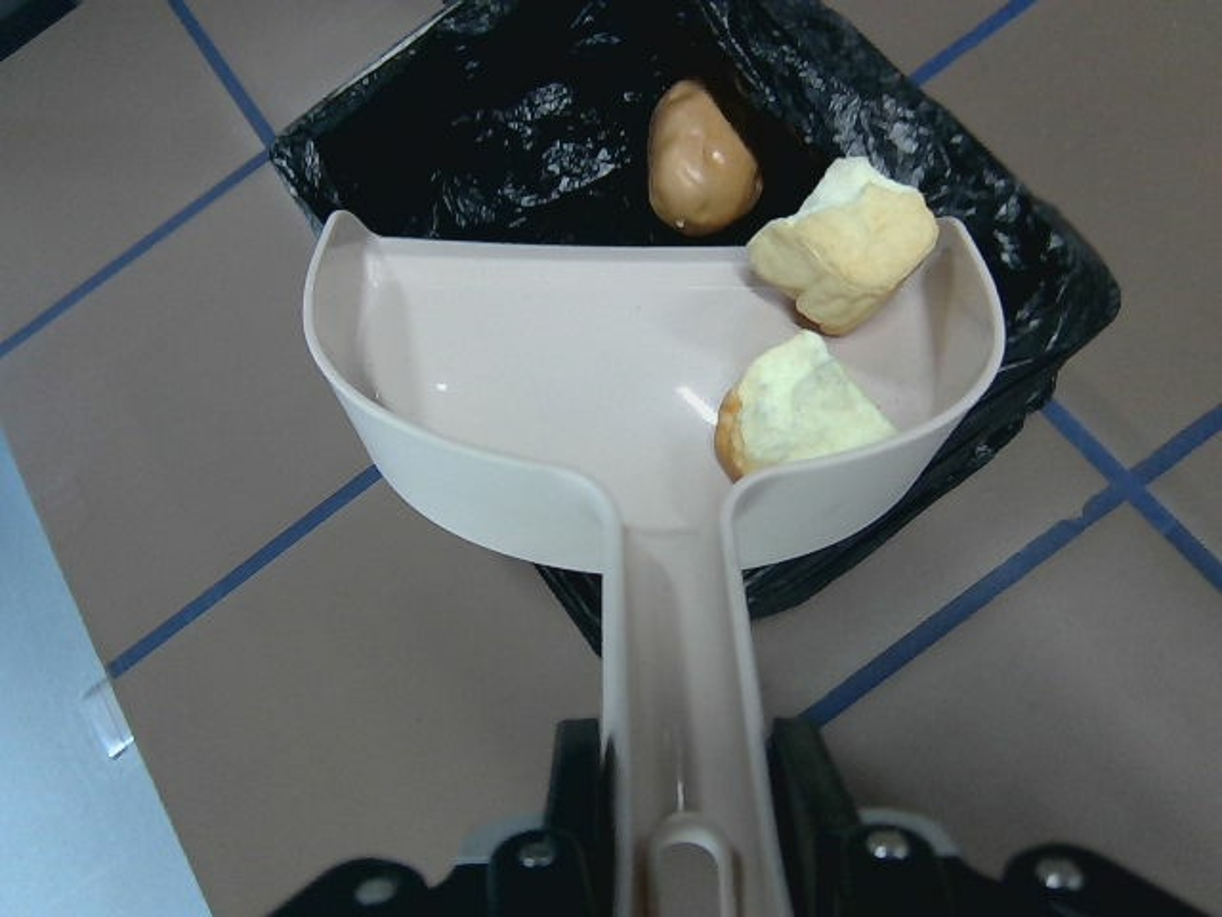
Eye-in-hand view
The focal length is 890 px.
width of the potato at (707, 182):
5.1 cm
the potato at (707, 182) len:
7.2 cm
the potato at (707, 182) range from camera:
43.8 cm
